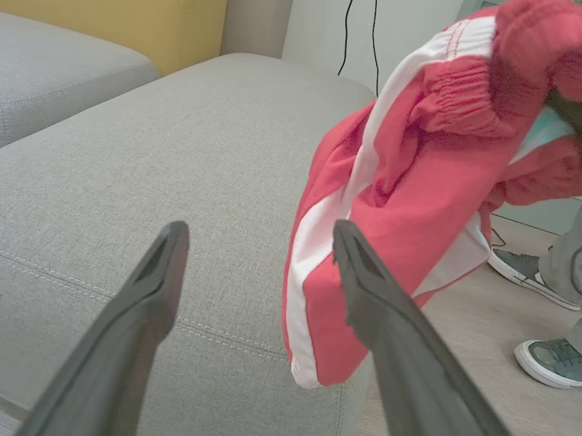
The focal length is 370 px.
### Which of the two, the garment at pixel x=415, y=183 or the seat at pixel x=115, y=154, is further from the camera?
the seat

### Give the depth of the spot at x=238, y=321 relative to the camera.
~0.35 m

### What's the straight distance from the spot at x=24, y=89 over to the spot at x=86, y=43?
~0.35 m

